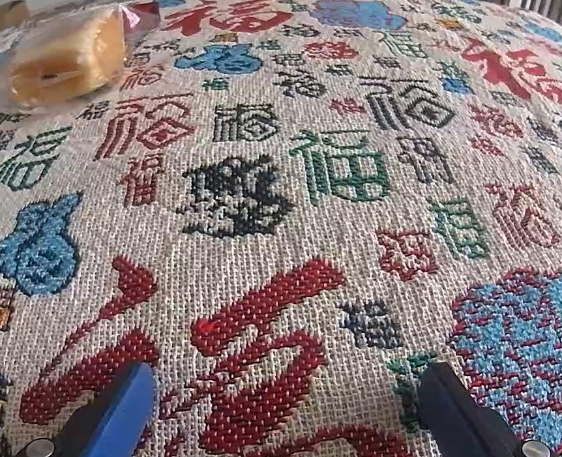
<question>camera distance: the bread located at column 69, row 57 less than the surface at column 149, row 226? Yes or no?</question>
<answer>No.</answer>
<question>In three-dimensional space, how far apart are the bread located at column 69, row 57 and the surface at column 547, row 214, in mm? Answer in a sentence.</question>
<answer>The 3D distance between the bread located at column 69, row 57 and the surface at column 547, row 214 comes to 288 millimeters.</answer>
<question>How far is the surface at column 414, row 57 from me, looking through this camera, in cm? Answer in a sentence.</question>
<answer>The surface at column 414, row 57 sits 28.0 centimeters from the camera.</answer>
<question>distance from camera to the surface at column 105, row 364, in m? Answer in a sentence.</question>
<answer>The estimated depth of the surface at column 105, row 364 from the camera is 0.122 meters.</answer>
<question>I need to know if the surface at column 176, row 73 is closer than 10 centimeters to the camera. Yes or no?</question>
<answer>No.</answer>
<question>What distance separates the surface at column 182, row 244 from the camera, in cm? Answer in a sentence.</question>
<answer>Along the camera's viewing axis, the surface at column 182, row 244 is 15.7 centimeters out.</answer>
